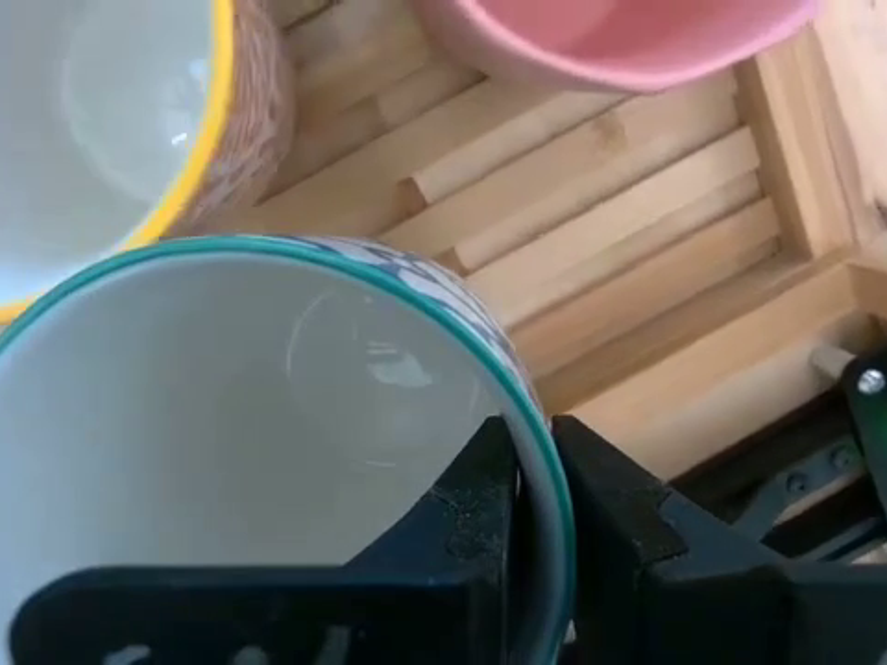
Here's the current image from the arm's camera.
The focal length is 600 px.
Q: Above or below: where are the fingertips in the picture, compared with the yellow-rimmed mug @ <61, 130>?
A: below
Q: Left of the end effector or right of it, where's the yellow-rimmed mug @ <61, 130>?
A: left
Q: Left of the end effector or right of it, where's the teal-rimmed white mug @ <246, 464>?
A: left
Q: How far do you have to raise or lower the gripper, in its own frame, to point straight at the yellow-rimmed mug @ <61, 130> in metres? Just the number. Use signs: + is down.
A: -0.051
